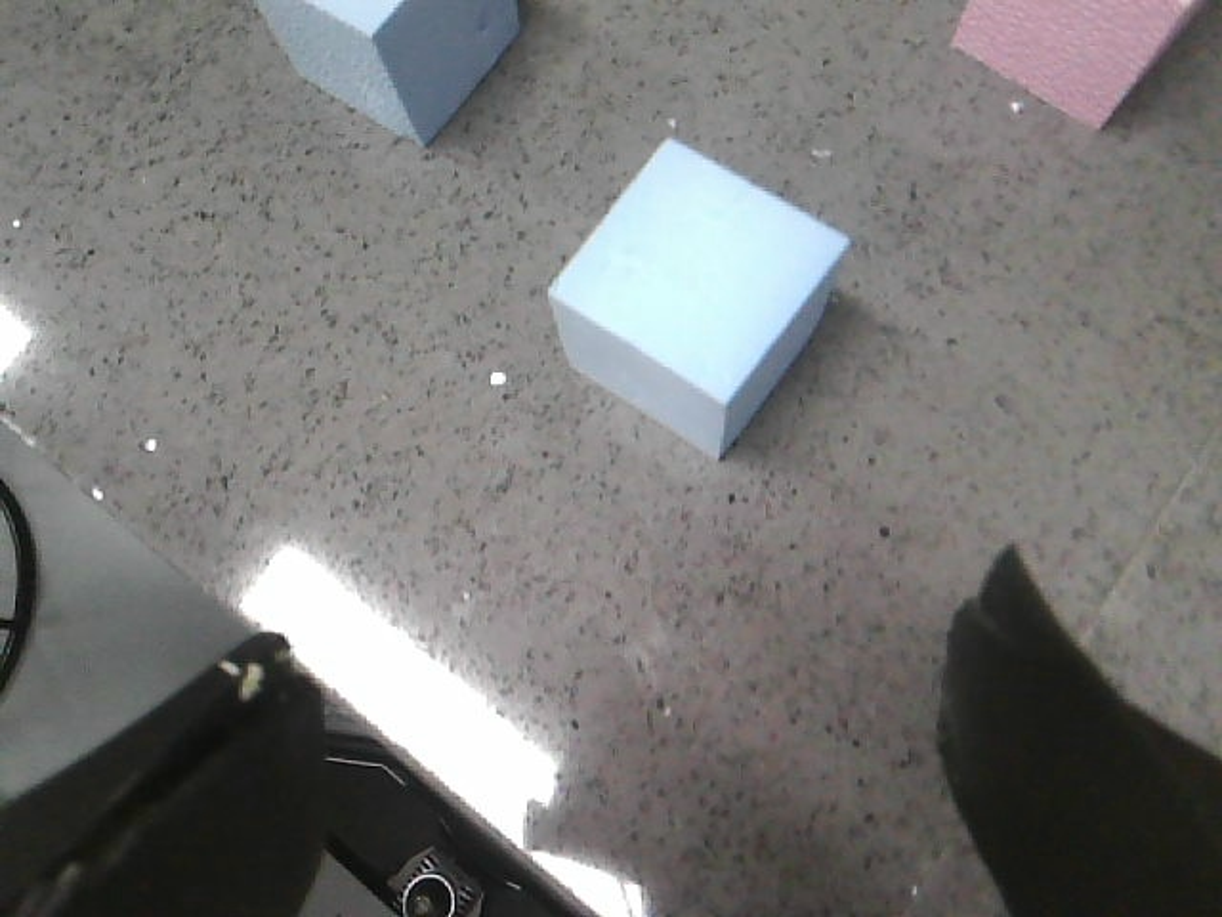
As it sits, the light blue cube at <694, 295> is 6.0 cm tall.
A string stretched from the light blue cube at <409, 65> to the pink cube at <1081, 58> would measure 21.5 cm.
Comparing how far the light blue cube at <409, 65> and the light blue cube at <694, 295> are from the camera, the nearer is the light blue cube at <694, 295>.
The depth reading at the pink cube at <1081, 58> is 30.2 cm.
